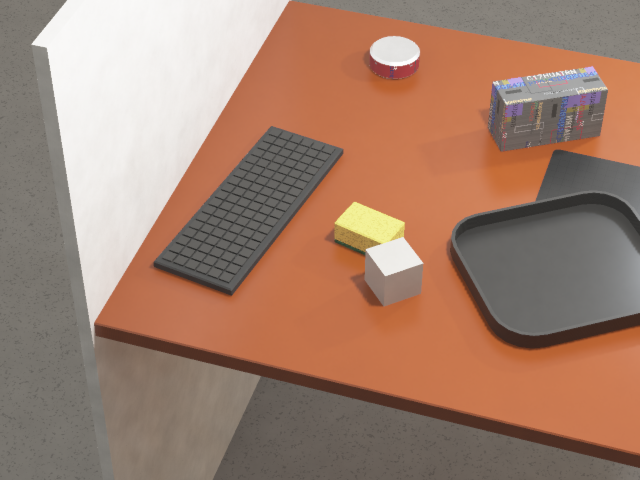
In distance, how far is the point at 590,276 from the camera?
2027mm

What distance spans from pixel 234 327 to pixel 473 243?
38.4cm

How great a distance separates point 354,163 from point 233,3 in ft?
1.066

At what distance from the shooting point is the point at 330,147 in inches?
87.51

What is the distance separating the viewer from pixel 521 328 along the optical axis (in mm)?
1950

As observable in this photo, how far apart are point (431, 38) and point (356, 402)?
0.816 m

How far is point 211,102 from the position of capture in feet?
7.402

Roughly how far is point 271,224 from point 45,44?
1.810 feet

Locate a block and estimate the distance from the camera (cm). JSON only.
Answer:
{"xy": [393, 271], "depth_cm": 195.4}

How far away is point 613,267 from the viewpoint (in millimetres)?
2040

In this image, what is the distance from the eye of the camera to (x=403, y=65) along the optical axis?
2.363m

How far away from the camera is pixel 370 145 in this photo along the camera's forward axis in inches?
88.73

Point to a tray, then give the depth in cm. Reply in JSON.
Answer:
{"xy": [553, 267], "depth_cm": 204.0}

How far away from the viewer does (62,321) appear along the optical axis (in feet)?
10.045

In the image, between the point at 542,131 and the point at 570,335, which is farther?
the point at 542,131

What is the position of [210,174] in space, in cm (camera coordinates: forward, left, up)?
(220.0, 17.1, 10.2)

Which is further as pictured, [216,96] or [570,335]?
[216,96]

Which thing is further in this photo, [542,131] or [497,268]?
[542,131]

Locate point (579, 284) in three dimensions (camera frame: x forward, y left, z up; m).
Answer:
(2.014, -0.371, -0.064)
